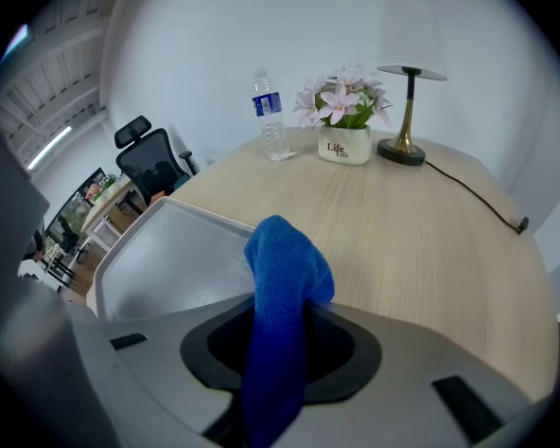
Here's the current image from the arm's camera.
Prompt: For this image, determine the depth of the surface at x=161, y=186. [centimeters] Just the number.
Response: 108.8

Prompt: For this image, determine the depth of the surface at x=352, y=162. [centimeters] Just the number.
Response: 27.5

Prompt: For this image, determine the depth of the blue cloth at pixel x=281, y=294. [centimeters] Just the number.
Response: 8.1

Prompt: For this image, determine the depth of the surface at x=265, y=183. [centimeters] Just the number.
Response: 29.2

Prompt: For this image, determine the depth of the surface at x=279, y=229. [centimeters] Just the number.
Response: 10.7

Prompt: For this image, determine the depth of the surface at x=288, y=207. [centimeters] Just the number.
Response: 22.5

